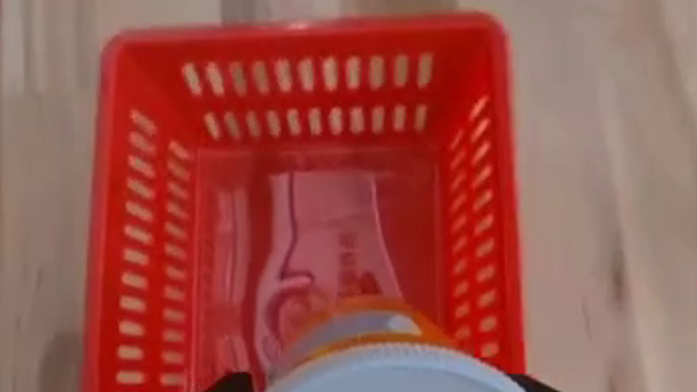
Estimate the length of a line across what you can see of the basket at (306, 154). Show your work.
True size: about 11.2 cm
Edge pixels: (90, 255), (516, 232)
Apparent size = sqrt((516 - 90)^2 + (255 - 232)^2) = 427 px
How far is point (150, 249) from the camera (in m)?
0.198
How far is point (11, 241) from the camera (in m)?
0.240
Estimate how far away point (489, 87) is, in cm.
17.5
